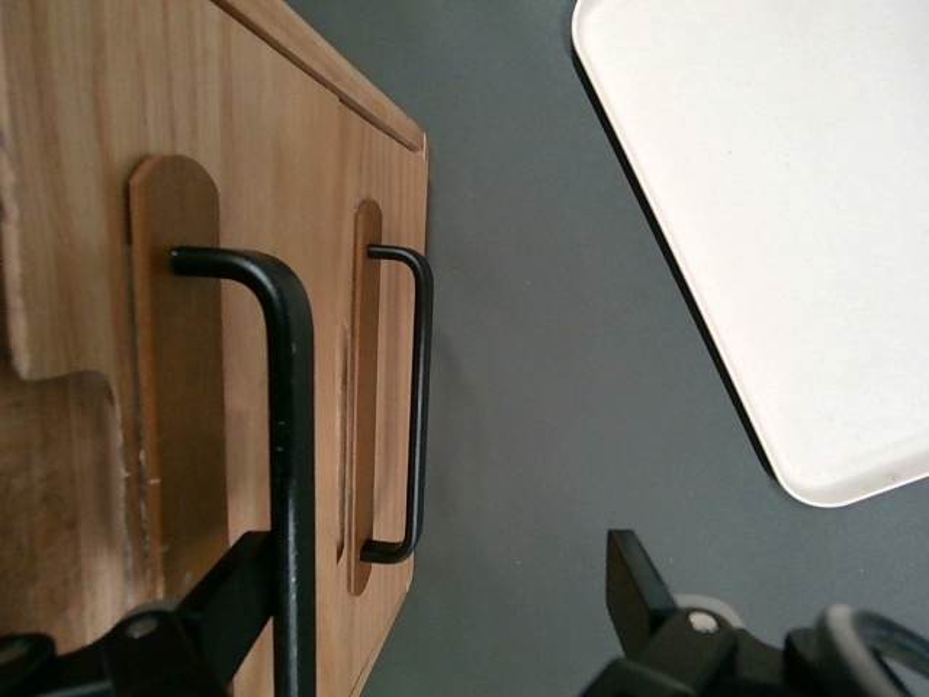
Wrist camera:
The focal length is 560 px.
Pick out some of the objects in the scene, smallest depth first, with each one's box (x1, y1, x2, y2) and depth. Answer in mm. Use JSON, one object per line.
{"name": "wooden cabinet", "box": [0, 0, 427, 696], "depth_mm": 195}
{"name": "white tray", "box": [573, 0, 929, 507], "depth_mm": 357}

